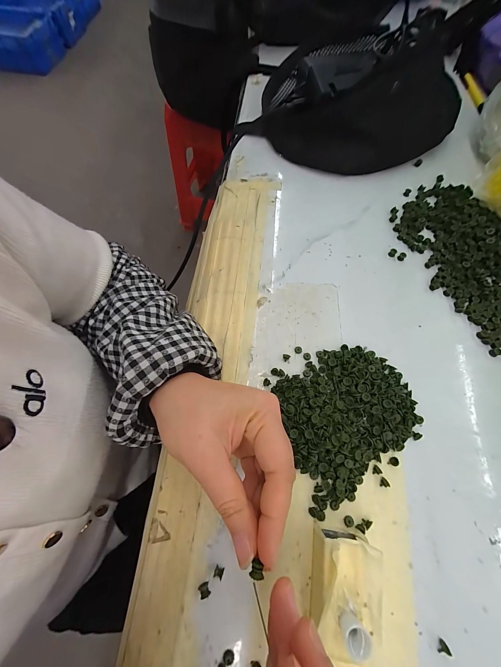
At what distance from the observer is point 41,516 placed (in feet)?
0.550

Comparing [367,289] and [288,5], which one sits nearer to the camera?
[367,289]

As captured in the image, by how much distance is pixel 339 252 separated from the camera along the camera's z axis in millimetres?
294

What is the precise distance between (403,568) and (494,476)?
0.344 feet

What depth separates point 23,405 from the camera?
0.153 metres

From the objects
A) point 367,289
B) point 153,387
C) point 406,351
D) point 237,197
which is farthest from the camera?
point 237,197

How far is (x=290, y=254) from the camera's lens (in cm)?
29.1

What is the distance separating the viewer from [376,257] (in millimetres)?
290

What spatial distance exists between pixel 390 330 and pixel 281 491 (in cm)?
19.3

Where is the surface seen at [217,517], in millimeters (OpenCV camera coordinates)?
(-25, 144, 198)

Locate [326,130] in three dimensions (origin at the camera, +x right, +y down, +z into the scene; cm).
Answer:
(9.5, -25.4, 31.7)

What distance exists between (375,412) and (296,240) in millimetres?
203

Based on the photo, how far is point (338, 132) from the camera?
0.314 metres

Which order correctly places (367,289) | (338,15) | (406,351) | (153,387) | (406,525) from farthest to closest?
1. (338,15)
2. (367,289)
3. (406,351)
4. (406,525)
5. (153,387)

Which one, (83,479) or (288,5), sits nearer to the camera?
(83,479)

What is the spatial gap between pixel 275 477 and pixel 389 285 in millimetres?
235

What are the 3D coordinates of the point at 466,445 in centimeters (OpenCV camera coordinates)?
(18.3, 9.5, 21.5)

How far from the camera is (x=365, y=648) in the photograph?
134mm

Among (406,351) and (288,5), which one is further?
(288,5)

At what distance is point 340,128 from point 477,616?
467mm

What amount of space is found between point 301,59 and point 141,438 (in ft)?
1.735

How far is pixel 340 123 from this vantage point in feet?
1.007

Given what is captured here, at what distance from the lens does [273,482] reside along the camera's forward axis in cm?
13.9
